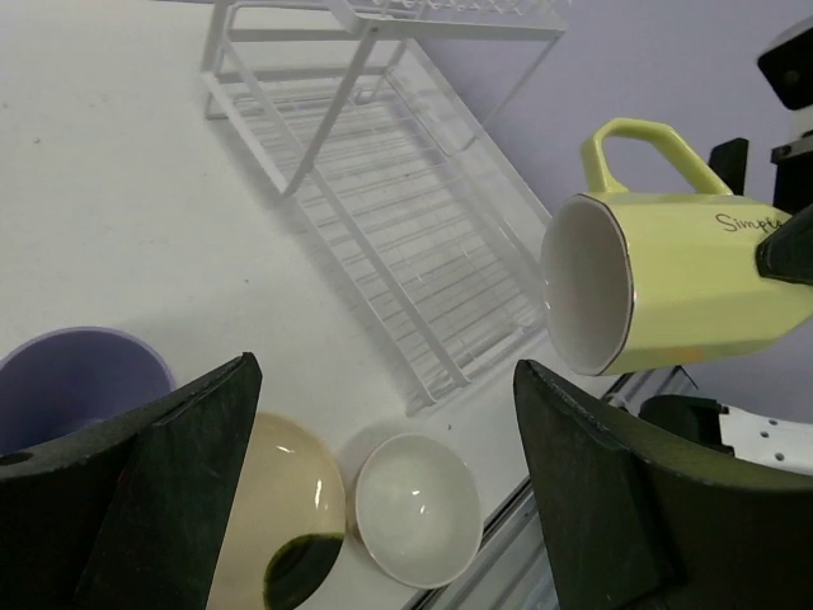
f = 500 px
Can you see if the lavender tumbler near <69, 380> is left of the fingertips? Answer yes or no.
yes
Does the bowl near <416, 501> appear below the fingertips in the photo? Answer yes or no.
yes
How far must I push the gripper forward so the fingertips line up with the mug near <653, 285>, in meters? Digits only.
0.050
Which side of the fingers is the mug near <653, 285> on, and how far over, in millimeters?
right 103
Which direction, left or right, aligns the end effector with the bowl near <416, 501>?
right
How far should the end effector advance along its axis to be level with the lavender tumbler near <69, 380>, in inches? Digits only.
3.0
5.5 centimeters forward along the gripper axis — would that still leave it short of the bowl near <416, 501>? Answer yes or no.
yes
